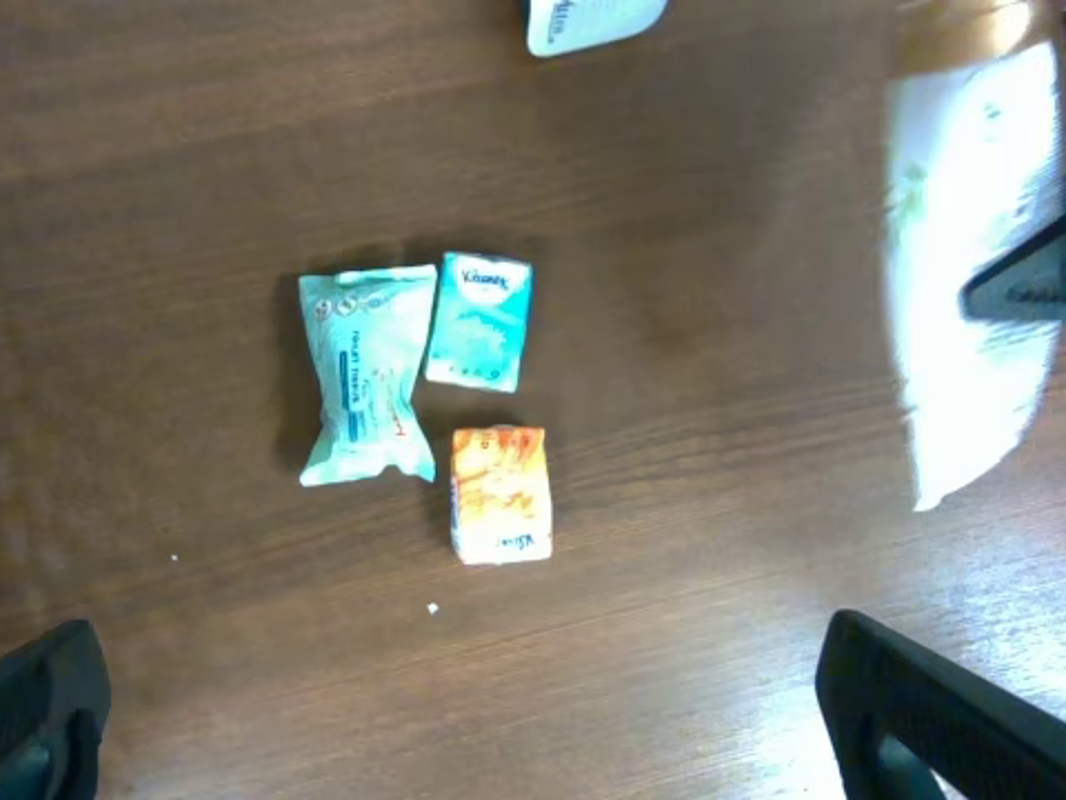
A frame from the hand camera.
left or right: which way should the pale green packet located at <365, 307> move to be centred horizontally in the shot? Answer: right
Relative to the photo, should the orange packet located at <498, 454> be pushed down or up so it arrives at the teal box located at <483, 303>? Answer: up
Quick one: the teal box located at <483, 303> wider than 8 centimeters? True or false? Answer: false
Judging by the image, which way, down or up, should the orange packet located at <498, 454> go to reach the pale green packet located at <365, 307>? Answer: up
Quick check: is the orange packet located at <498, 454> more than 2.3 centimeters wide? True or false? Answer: true
